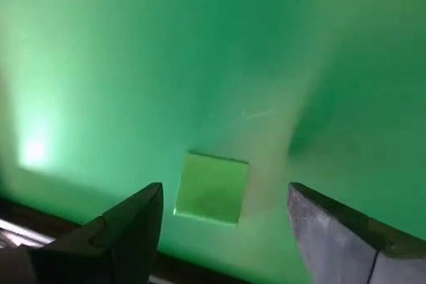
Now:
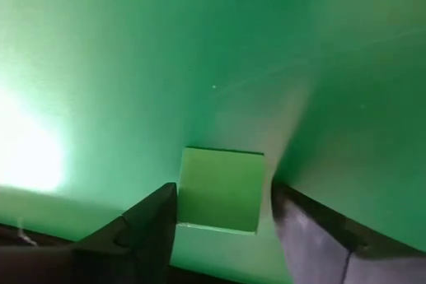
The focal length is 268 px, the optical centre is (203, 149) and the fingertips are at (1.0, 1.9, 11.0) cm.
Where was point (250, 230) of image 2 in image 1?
[232, 222]
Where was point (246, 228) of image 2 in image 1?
[229, 220]
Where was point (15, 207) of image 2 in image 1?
[38, 191]
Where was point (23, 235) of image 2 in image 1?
[38, 216]
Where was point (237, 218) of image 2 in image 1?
[222, 211]
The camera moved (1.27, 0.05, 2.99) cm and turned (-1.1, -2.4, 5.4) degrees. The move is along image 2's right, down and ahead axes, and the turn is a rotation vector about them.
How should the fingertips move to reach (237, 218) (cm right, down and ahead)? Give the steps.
In image 1: (222, 211)
Lens distortion: small
With the camera's turn undone = (222, 211) rotated by (1.1, 2.4, -5.4) degrees = (239, 203)
Shift in y = 203 - 218 = -15 px
Pixels from centre = 203 - 149 = 54 px
Depth = (focal length * move down - pixels from centre * move ahead) / shift = (268 * 0.05 - 54 * 2.99) / (-15) = (13.4 - 161.46) / (-15) = -148.06 / (-15) = 9.9 cm
Right of the camera = (x - centre x) * depth / focal length = (237 - 203) * 9.9 / 268 = 1.3 cm
Down from the camera = (y - centre y) * depth / focal length = (218 - 149) * 9.9 / 268 = 2.5 cm
From the fingertips = (right, down, depth) - fingertips = (1.3, 2.5, 9.9) - (1.0, 1.9, 11.0) = (0.3, 0.6, -1.1) cm
Is that point where the fingertips would close? yes
